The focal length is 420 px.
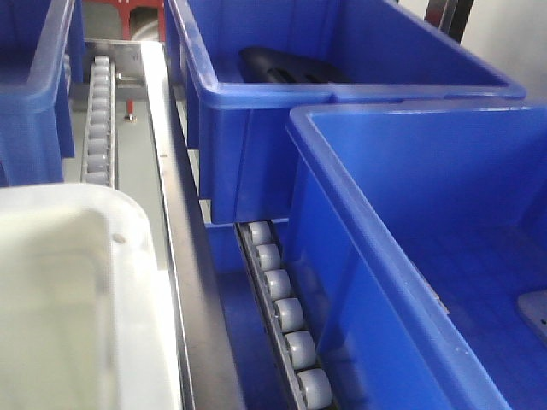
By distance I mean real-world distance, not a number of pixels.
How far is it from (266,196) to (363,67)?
1.246 feet

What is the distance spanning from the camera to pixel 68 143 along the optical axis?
1.883ft

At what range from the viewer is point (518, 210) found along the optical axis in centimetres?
57.8

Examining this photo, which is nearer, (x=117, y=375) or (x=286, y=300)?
(x=117, y=375)

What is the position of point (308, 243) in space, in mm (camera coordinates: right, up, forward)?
(36, -52, 411)

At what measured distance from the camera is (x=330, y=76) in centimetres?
77.6

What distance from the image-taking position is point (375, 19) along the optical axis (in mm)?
727

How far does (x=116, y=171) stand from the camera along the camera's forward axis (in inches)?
21.93

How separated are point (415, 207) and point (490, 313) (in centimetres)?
14.1

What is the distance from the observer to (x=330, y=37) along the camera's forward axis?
33.87 inches

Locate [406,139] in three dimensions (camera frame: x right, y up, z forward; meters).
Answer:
(0.140, 0.052, 0.442)

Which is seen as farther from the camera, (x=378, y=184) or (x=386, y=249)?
(x=378, y=184)

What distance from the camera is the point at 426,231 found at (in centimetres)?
54.9

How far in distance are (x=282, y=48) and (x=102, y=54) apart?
1.128 ft

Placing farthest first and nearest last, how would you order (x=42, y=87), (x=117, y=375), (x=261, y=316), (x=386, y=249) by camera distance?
(x=261, y=316)
(x=42, y=87)
(x=386, y=249)
(x=117, y=375)

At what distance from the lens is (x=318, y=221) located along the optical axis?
380mm

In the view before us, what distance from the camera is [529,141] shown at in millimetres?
501

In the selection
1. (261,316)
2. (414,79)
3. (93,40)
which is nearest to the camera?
(261,316)

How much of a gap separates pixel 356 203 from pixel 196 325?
193 millimetres

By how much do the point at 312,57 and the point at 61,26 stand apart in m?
0.508

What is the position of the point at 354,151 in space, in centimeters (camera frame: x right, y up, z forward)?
(8.3, 3.8, 43.0)

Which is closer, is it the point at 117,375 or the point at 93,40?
the point at 117,375

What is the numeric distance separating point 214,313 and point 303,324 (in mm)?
96
